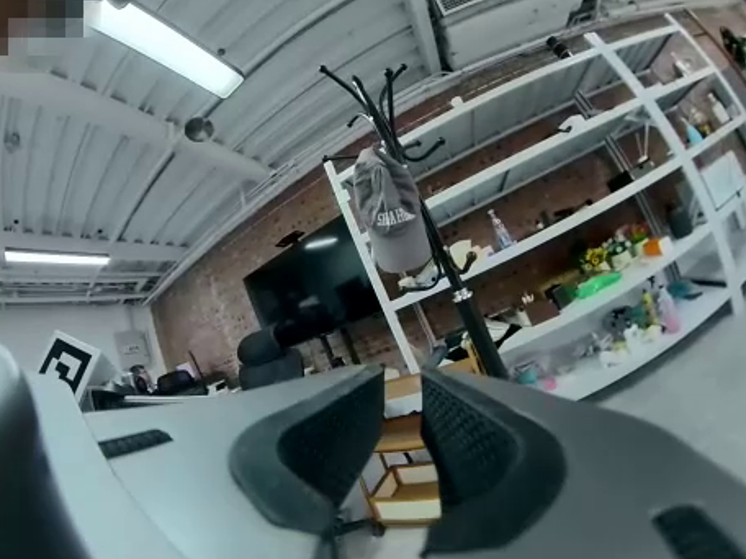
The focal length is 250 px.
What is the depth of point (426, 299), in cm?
191.5
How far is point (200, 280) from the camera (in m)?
2.855
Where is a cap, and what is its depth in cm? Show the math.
Pixel: (386, 190)
Edges: (376, 151), (402, 271)
Apparent size = sqrt((402 - 376)^2 + (271 - 151)^2) = 123 px
Actual size ≈ 26.5 cm
Depth = focal length * actual size / apparent size = 250 * 26.5 / 123 = 53.9 cm
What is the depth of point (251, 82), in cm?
154.2
